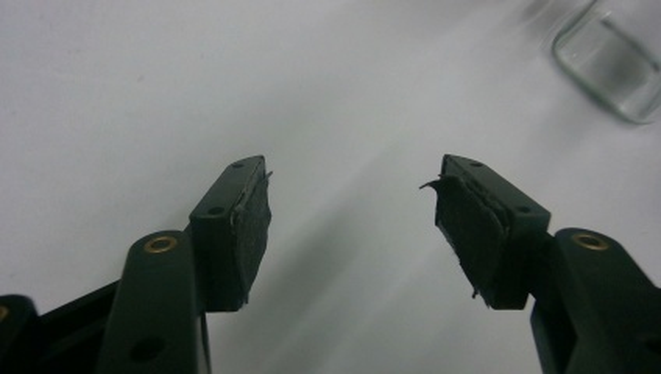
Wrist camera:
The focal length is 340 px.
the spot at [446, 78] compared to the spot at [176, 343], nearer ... the spot at [176, 343]
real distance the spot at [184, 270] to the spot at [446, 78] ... 16.6 cm
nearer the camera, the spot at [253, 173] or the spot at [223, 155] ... the spot at [253, 173]
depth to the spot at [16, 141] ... 13.8 cm
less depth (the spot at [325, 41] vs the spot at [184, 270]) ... the spot at [184, 270]
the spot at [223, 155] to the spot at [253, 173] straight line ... 6.3 cm
